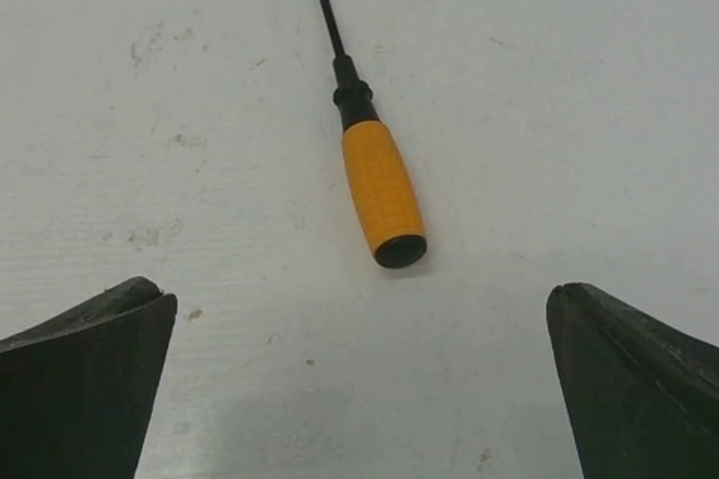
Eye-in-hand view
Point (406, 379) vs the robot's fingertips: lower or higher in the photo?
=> In the photo, point (406, 379) appears lower than the robot's fingertips.
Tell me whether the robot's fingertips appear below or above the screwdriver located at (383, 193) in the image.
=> In the image, the robot's fingertips are below the screwdriver located at (383, 193).
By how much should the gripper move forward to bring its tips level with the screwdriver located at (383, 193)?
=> It's 0.069 m.
